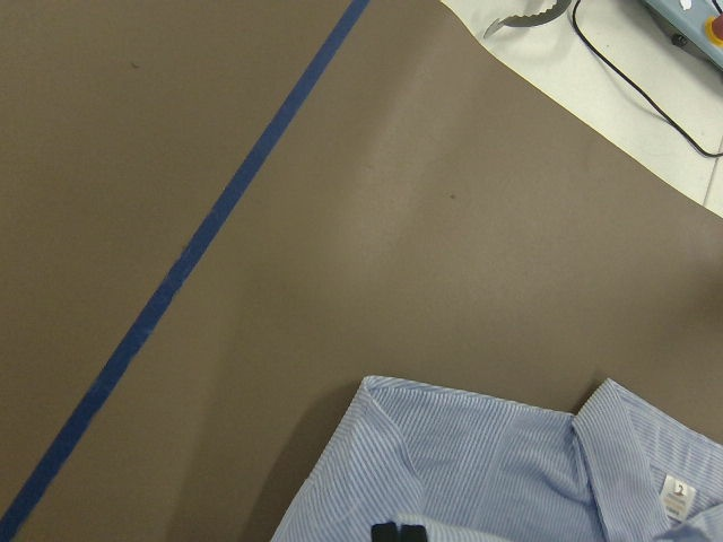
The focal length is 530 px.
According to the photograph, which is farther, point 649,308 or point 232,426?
point 649,308

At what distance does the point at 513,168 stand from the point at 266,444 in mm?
244

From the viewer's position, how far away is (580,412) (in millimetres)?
343

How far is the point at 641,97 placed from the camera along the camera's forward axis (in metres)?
0.566

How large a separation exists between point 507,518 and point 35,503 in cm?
25.3

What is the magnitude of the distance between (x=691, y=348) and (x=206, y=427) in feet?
1.133

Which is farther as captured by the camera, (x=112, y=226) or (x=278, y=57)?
(x=278, y=57)

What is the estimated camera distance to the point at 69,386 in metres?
0.259

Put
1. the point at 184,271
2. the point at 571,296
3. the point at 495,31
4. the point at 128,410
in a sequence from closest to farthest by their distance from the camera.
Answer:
the point at 128,410 → the point at 184,271 → the point at 571,296 → the point at 495,31

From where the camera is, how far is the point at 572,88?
539 millimetres

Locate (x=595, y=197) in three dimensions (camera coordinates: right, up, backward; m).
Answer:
(0.172, 0.057, -0.386)

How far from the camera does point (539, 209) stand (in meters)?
0.369

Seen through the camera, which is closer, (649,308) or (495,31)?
(649,308)

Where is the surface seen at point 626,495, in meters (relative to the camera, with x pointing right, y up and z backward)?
(0.172, -0.144, -0.342)

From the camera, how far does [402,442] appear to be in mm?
282

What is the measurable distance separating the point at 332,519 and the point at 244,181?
0.619 feet

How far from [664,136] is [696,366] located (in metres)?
0.294

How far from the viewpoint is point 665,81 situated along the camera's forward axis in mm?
583

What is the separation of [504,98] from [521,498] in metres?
0.270

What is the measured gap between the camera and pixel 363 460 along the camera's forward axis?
0.265 m

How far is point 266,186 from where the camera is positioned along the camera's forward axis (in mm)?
310

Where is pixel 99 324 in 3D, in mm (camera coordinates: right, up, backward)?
(-134, -26, -269)

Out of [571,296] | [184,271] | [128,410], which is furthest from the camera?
[571,296]
